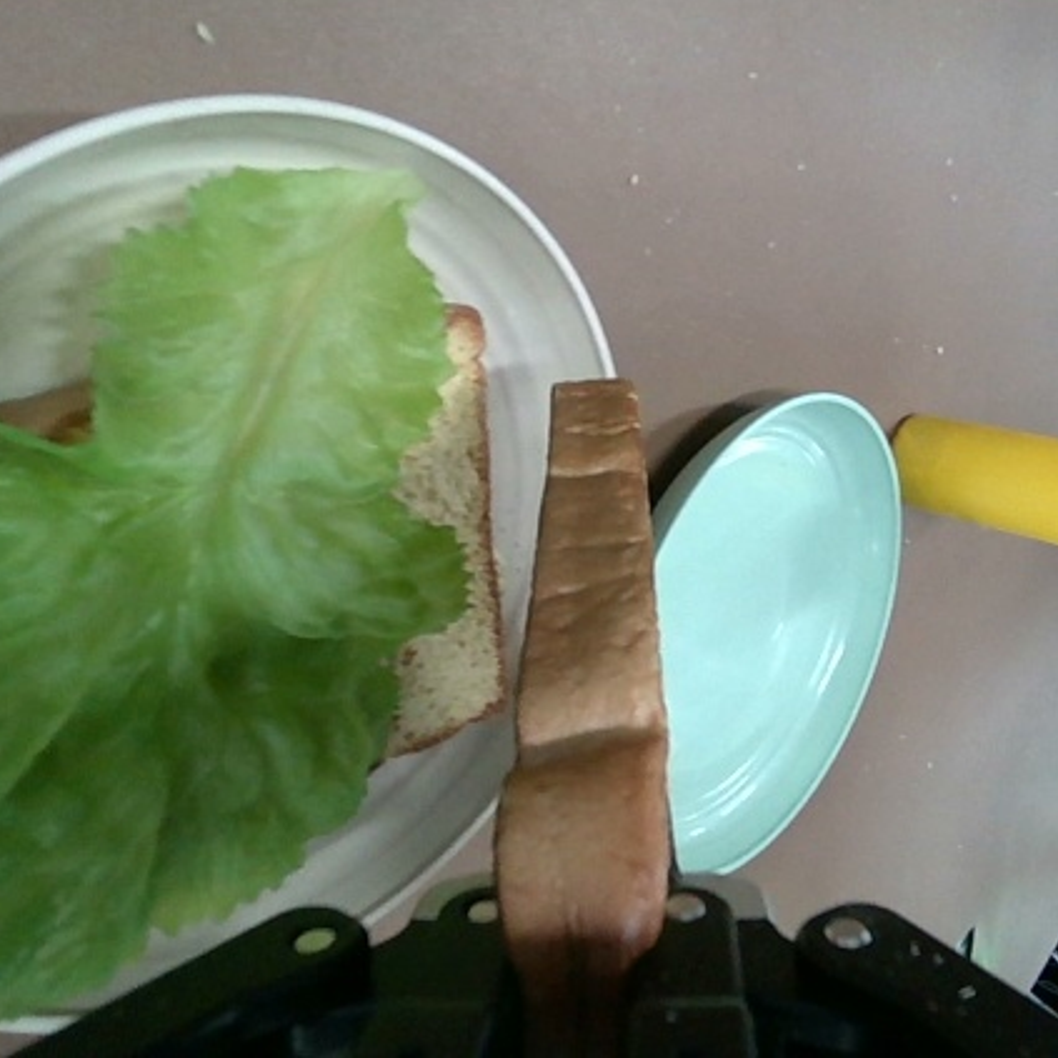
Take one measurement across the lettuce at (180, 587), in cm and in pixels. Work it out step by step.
Real size ~ 14.1 cm
Endpoints: (180, 208), (180, 929)
Size in pixels = 929 - 208 = 721 px
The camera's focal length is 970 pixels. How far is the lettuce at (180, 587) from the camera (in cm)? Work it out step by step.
Distance = focal length * real size / size in pixels = 970 * 14.1 / 721 = 19.0 cm
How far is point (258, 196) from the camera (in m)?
0.192
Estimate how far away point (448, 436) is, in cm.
24.4
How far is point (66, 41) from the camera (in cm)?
17.7
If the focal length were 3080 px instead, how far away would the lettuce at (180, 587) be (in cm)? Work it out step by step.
Distance = focal length * real size / size in pixels = 3080 * 14.1 / 721 = 60.2 cm
